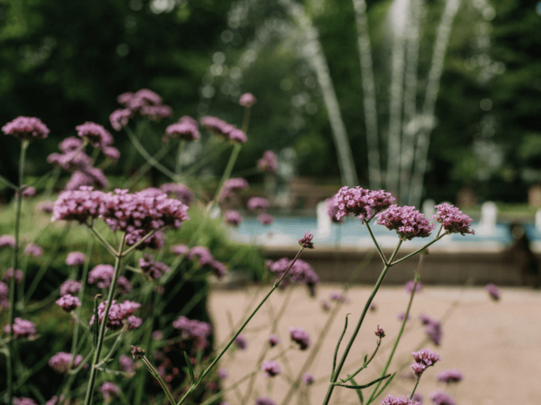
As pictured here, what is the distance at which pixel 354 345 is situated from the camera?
163 inches

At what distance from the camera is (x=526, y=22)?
2206 cm

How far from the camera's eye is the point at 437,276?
6913 mm

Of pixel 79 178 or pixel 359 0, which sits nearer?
pixel 79 178

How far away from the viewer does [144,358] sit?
1.08m

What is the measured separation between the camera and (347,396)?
2.91 meters

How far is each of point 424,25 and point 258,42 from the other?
863 cm

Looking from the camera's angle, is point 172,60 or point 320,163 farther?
point 320,163

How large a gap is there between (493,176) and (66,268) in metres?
25.3

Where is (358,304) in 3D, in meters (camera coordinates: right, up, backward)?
(1.08, -1.24, -5.55)

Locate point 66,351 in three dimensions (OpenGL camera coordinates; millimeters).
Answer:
(-1055, -774, -2403)

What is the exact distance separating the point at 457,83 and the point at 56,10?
65.5 ft

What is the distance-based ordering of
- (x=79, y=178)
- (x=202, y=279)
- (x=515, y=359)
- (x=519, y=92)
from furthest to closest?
(x=519, y=92), (x=515, y=359), (x=202, y=279), (x=79, y=178)

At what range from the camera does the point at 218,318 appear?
199 inches

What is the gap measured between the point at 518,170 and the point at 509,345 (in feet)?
73.2

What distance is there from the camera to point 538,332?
467 centimetres

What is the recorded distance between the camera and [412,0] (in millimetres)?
20493

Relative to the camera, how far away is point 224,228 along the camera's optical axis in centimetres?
746

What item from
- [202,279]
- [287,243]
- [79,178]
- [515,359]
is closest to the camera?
[79,178]

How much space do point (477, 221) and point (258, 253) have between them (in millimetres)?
11572

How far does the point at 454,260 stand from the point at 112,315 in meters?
6.49

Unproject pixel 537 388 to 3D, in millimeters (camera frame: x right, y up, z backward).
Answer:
(1964, -1371, -3315)

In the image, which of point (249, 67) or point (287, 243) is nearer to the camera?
point (287, 243)
